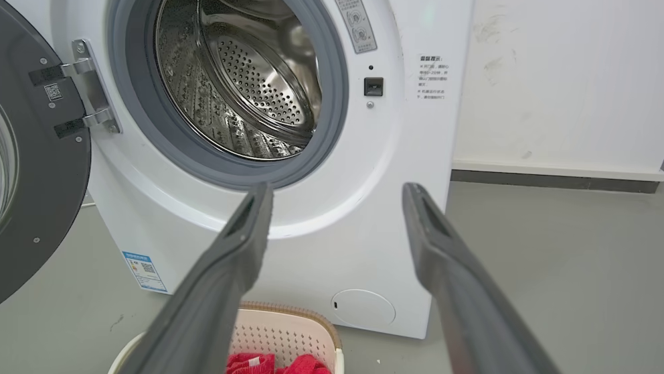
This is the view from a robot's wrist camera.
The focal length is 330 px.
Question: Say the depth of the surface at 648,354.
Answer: About 57.9 centimetres from the camera.

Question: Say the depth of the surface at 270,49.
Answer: About 77.0 centimetres from the camera.

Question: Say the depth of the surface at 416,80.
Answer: About 35.4 centimetres from the camera.

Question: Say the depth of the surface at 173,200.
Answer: About 57.0 centimetres from the camera.

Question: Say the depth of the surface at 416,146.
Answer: About 39.7 centimetres from the camera.

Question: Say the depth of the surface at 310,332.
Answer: About 53.6 centimetres from the camera.

